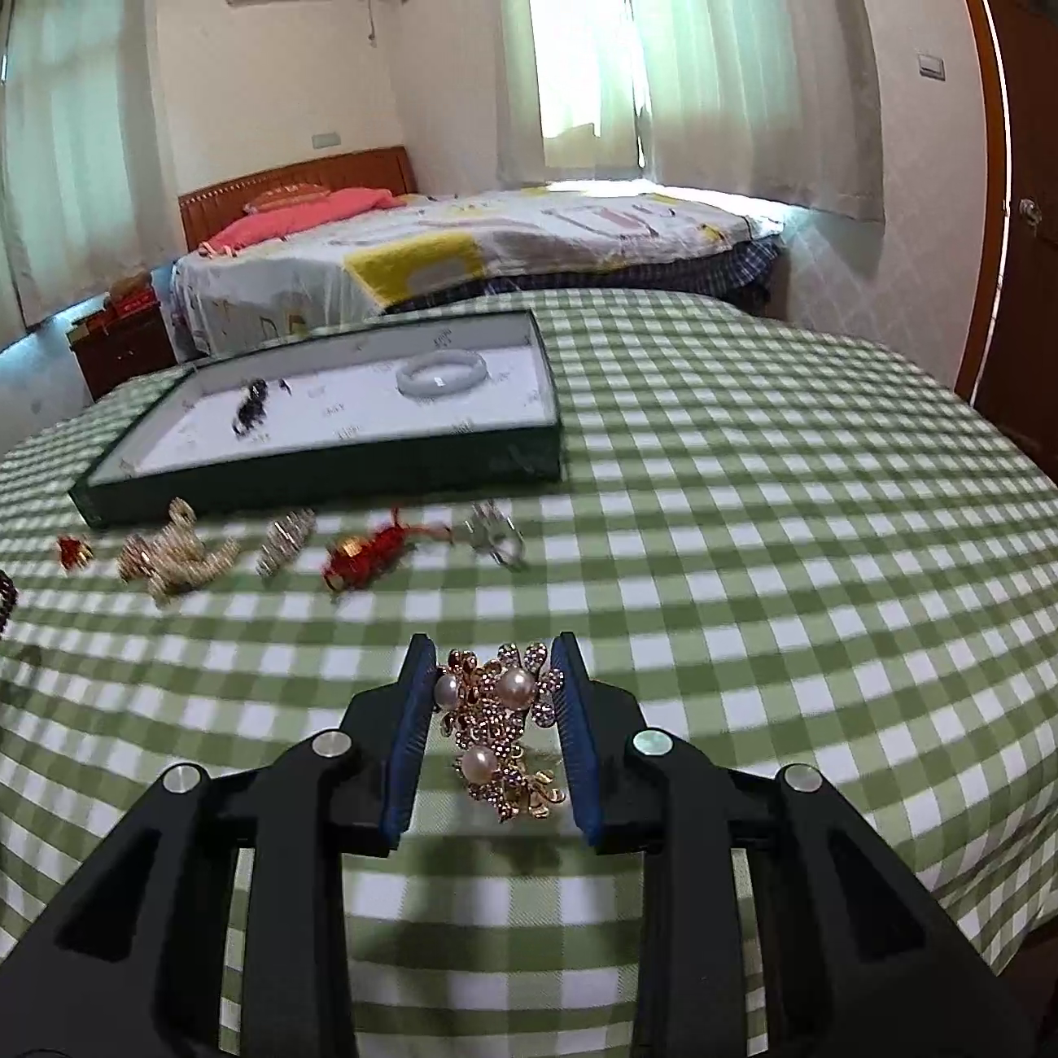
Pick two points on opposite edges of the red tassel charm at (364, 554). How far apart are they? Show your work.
True size ≈ 5.0 cm
Edges: (324, 576), (421, 525)
Size in pixels = sqrt((421 - 324)^2 + (576 - 525)^2) = 110 px
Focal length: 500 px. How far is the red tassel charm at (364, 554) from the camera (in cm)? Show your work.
Distance from the camera = focal length * true size / size in pixels = 500 * 5.0 / 110 = 22.7 cm
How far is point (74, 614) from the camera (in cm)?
21.1
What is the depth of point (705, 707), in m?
0.151
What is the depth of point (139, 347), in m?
1.714
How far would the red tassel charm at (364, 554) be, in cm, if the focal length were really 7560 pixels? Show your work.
Distance from the camera = focal length * true size / size in pixels = 7560 * 5.0 / 110 = 343.6 cm
